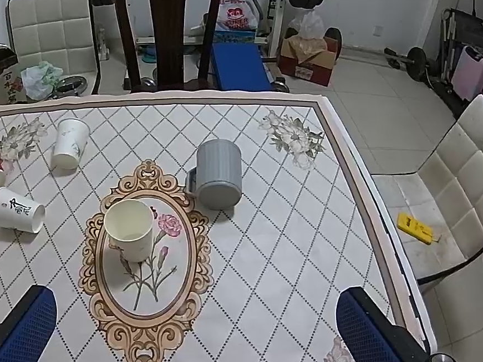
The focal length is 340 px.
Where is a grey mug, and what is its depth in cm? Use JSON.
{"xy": [214, 181], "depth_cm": 55.6}
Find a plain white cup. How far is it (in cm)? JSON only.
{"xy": [128, 221], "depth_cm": 49.6}
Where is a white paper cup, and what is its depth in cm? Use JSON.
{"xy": [11, 208], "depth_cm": 52.6}
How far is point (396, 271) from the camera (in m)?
0.530
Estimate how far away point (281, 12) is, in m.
2.057
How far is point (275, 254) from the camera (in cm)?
55.5
